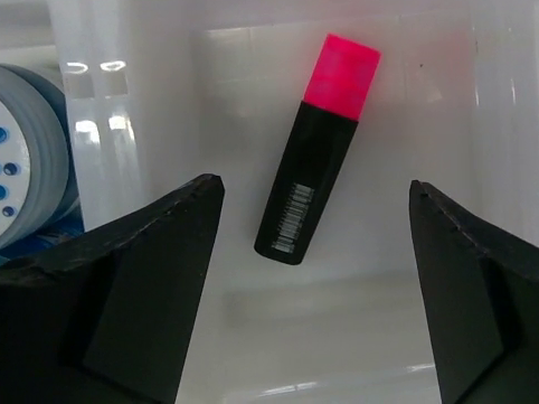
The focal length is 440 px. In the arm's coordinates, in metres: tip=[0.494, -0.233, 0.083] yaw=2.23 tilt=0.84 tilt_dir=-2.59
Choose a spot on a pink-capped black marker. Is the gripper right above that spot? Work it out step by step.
Pink-capped black marker: pixel (313, 163)
Going straight down, the gripper lands at: (304, 172)
Error right in the picture: about 0.004 m
Error up in the picture: about 0.003 m
Picture right, in the arm's axes = (cos(yaw), sin(yaw)) = (cos(2.23), sin(2.23)) = (-0.612, 0.790)
Picture up, in the arm's axes = (-sin(yaw), cos(yaw)) = (-0.790, -0.612)
Move = error right * picture right + error up * picture up = 0.004 * (-0.612, 0.790) + 0.003 * (-0.790, -0.612) = (-0.005, 0.001) m
Target = tip + move = (0.494, -0.233) + (-0.005, 0.001) = (0.489, -0.232) m
Length of the move = sqrt((-0.005)^2 + 0.001^2) = 0.005 m
Lined up (within 0.02 m)? 0.005 < 0.02, so yes
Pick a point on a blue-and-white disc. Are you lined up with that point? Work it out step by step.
Blue-and-white disc: pixel (6, 163)
Going straight down, the gripper lands at: (304, 172)
Error right in the picture: about -0.093 m
Error up in the picture: about 0.009 m
Picture right, in the arm's axes = (cos(yaw), sin(yaw)) = (cos(2.23), sin(2.23)) = (-0.612, 0.790)
Picture up, in the arm's axes = (-sin(yaw), cos(yaw)) = (-0.790, -0.612)
Move = error right * picture right + error up * picture up = -0.093 * (-0.612, 0.790) + 0.009 * (-0.790, -0.612) = (0.050, -0.079) m
Target = tip + move = (0.494, -0.233) + (0.050, -0.079) = (0.544, -0.312) m
Length of the move = sqrt(0.050^2 + (-0.079)^2) = 0.093 m
Lined up (within 0.02 m)? 0.093 >= 0.02, so no
